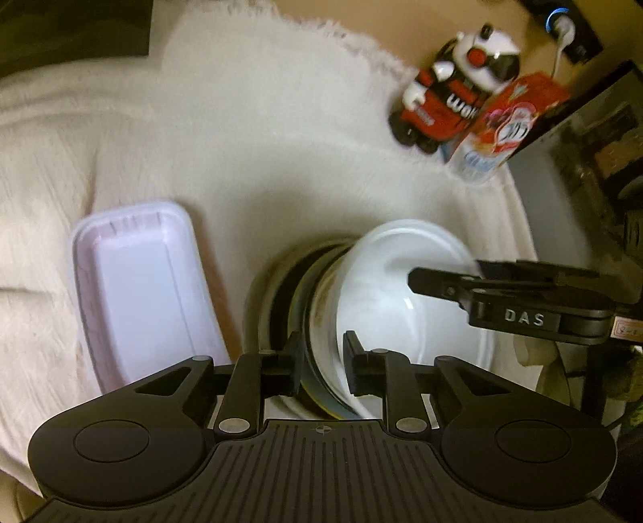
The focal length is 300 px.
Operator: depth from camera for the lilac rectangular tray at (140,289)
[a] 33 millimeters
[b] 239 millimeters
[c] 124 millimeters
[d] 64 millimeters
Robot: b
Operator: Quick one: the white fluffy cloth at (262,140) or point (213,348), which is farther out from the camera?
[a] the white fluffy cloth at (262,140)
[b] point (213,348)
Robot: a
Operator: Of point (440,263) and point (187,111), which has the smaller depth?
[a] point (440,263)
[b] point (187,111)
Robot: a
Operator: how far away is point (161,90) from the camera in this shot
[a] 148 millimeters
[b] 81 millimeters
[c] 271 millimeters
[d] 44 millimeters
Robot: c
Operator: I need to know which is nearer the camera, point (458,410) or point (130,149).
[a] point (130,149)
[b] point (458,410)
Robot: b
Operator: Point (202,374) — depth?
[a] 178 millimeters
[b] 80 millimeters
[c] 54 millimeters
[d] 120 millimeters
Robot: b
